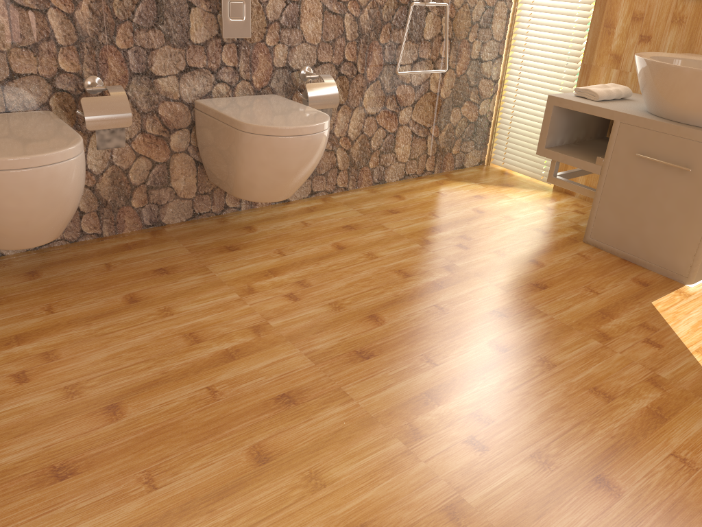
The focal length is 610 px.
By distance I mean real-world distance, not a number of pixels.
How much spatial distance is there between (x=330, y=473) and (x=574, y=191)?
6.05ft

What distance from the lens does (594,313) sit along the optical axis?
6.89ft

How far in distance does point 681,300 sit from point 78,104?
226 centimetres

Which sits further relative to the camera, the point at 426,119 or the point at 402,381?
the point at 426,119

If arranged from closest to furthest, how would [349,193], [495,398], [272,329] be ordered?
[495,398] < [272,329] < [349,193]

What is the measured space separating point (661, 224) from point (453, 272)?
842 mm

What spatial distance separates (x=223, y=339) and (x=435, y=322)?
2.22ft

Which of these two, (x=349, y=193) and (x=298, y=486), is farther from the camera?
(x=349, y=193)

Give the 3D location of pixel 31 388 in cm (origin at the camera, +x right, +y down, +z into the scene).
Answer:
(-81, 32, 155)

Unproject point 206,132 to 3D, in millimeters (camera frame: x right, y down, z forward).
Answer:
(-553, -501, 2319)

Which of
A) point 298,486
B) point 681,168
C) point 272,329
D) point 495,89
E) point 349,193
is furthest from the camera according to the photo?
point 495,89

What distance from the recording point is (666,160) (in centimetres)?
230

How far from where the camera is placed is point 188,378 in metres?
1.63

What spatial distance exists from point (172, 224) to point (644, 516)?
1.95 m

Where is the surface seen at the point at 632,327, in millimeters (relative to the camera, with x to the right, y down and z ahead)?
(939, 214, 2029)

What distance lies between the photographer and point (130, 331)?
1.81 metres

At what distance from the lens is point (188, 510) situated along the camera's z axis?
4.08 ft

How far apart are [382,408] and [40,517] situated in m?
0.80

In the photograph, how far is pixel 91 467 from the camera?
1.33 m

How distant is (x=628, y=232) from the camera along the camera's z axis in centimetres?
248

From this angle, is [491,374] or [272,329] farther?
[272,329]

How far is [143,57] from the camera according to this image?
217cm

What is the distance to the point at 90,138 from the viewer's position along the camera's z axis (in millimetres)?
2172
